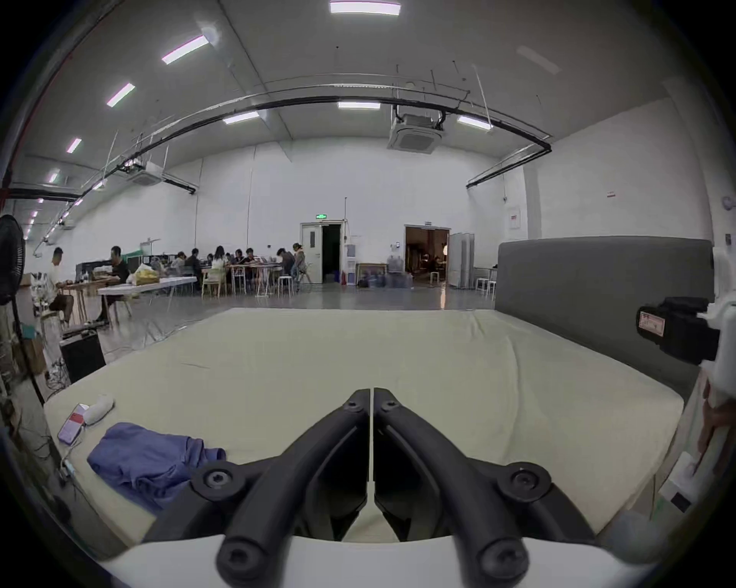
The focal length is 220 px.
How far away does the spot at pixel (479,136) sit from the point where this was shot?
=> around 18.1 feet
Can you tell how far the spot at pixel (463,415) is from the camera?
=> around 1.4 feet
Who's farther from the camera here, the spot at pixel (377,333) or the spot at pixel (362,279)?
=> the spot at pixel (362,279)
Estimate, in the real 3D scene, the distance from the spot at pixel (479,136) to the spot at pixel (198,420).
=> around 28.7 feet
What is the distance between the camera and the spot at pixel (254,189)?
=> around 21.3 feet
